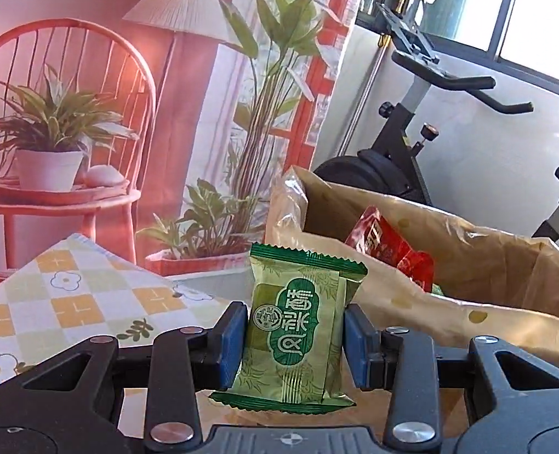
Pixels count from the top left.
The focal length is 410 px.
Let me know the depth of the pink printed backdrop at pixel 26,37. Reply in plain English.
Looks like 55.1 centimeters.
By what amount is the checked flower tablecloth at pixel 43,311 deeper than the surface at 261,305? Reply in plain English.
The gap is 28.1 centimeters.
i need the depth for the green snack packet at pixel 295,327
Reply in plain English.
The green snack packet at pixel 295,327 sits about 13.2 centimeters away.
Work out how far the tan plastic-lined bag at pixel 492,283 is from the camera's viewpoint. Reply in plain English.
39.9 centimeters or so.
